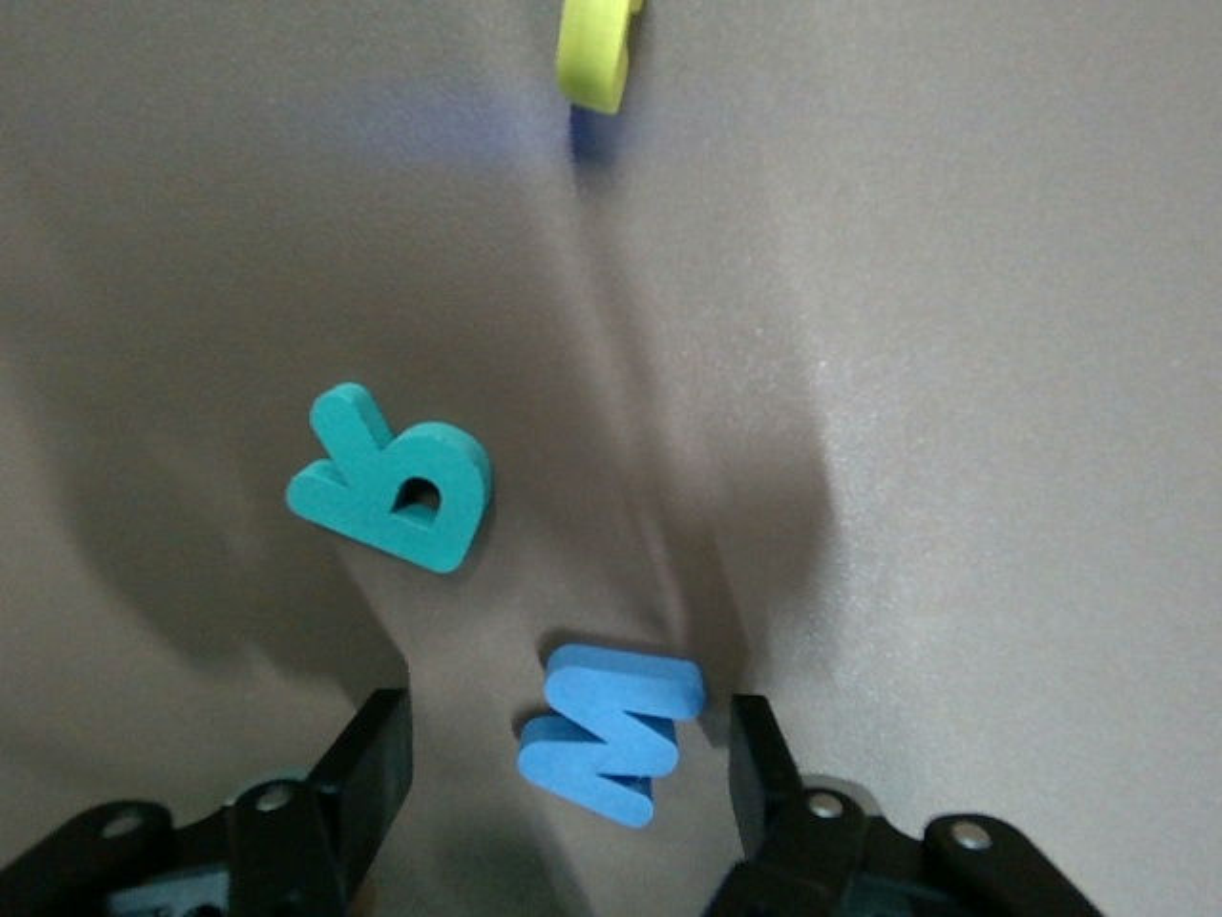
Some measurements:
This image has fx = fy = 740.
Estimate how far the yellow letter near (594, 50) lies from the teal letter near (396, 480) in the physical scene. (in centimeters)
7.6 cm.
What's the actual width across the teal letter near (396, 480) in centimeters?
3.0 cm.
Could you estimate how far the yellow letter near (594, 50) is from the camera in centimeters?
9.6 cm.
